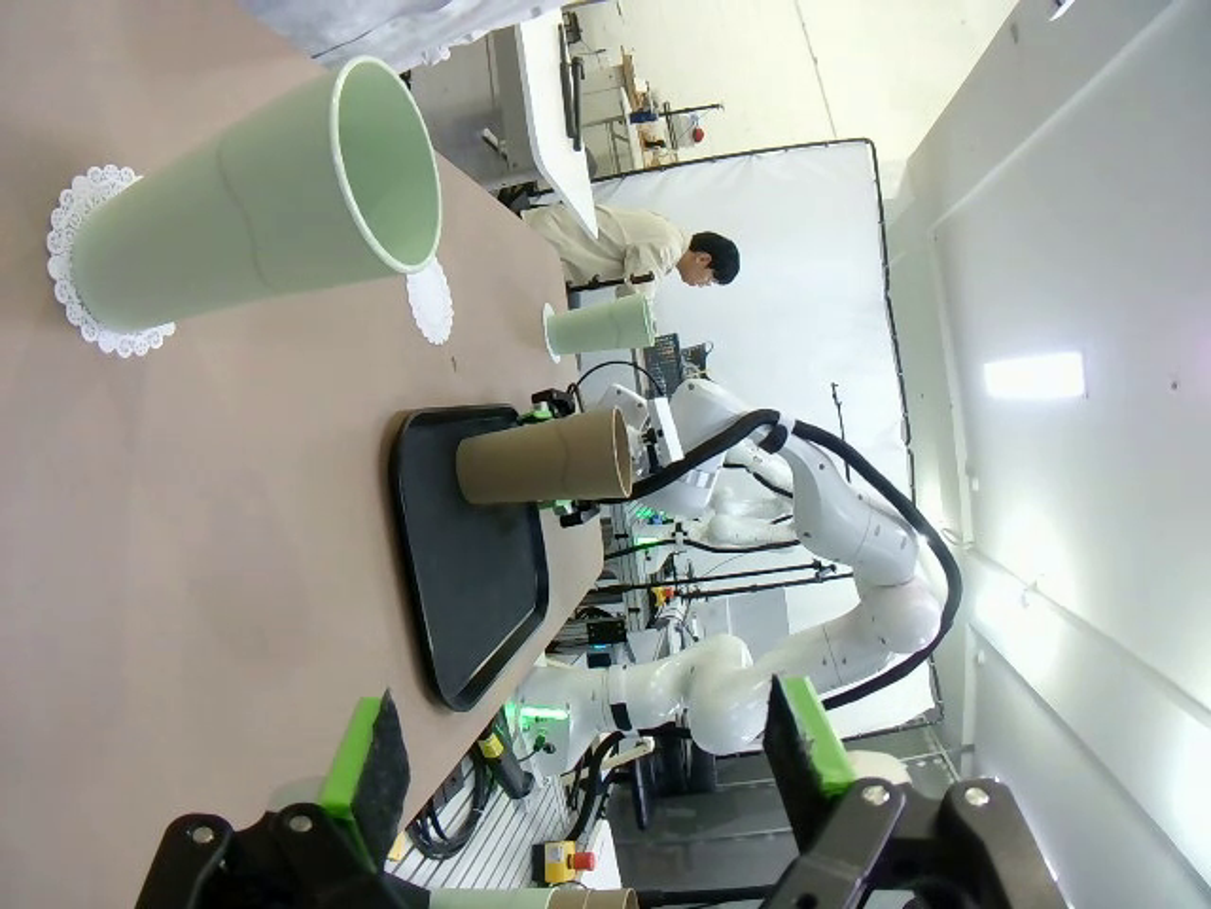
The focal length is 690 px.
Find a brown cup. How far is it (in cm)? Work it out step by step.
Pixel: (574, 455)
Edge pixels: (536, 422), (549, 501)
Span in pixels = √((549 − 536)² + (501 − 422)²) = 80 px
True span ≈ 7.2 cm
Distance from the camera = focal length × true span ÷ span in pixels = 690 × 7.2 ÷ 80 = 62.1 cm
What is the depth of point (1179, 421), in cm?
176.7
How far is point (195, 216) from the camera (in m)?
0.21
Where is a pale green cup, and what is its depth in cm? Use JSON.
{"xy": [313, 194], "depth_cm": 19.8}
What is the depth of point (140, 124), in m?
0.27
